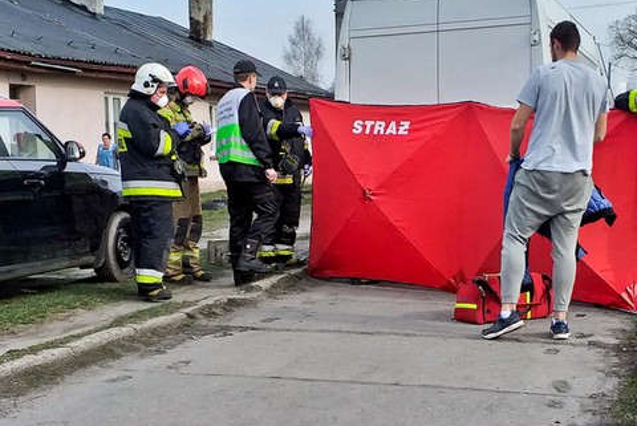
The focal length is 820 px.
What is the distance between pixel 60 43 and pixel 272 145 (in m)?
12.7

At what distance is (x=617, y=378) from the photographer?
15.4 ft

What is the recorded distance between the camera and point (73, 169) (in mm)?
7832

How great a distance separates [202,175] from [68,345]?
11.2 feet

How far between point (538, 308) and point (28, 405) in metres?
3.67

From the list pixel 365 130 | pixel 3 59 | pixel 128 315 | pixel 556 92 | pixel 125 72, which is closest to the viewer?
pixel 556 92

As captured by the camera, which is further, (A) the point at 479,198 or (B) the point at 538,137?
(A) the point at 479,198

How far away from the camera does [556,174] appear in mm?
5451

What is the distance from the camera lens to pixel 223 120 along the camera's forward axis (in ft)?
25.8

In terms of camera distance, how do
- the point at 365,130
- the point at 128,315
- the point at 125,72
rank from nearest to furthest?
the point at 128,315, the point at 365,130, the point at 125,72

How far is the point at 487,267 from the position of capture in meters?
7.10

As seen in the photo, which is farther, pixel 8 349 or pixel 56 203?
pixel 56 203

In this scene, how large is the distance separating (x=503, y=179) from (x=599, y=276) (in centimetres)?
114

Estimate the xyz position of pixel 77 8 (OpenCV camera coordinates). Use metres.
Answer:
(-7.34, -6.26, 25.31)

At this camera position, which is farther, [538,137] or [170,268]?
[170,268]

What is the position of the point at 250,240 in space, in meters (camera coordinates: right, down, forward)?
(-0.64, 0.26, 7.82)

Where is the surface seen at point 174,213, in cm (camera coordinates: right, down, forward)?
(-143, -1, 831)

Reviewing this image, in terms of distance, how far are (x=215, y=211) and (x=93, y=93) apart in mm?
4541

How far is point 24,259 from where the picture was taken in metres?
7.07

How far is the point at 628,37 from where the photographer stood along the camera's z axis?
210 feet

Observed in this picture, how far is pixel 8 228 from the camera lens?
688 cm

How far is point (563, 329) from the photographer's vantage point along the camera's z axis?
5.57 m

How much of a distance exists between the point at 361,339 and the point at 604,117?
234 centimetres
